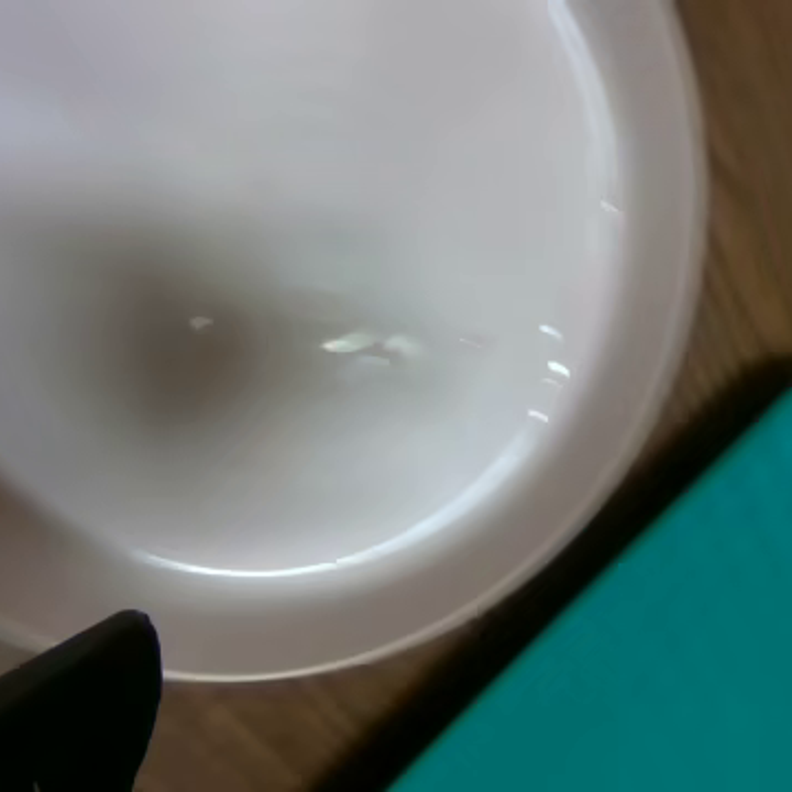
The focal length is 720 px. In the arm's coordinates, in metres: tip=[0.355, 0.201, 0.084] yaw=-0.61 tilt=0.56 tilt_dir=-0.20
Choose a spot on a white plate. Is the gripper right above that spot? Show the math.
White plate: at (236, 309)
Going straight down, the gripper lands at: (287, 457)
Offset right in the image ≈ -0.009 m
Offset up in the image ≈ 0.035 m
Image right, in the arm's axes = (cos(yaw), sin(yaw)) = (cos(-0.61), sin(-0.61)) = (0.820, -0.573)
Image up, in the arm's axes = (-sin(yaw), cos(yaw)) = (0.573, 0.820)
Move = offset right · image right + offset up · image up = -0.009 · (0.820, -0.573) + 0.035 · (0.573, 0.820) = (0.013, 0.034) m
Goal = tip + move = (0.355, 0.201) + (0.013, 0.034) = (0.368, 0.235) m
Distance to move = √(0.013² + 0.034²) = 0.036 m
Lined up (within 0.02 m)? 0.036 ≥ 0.02, so no
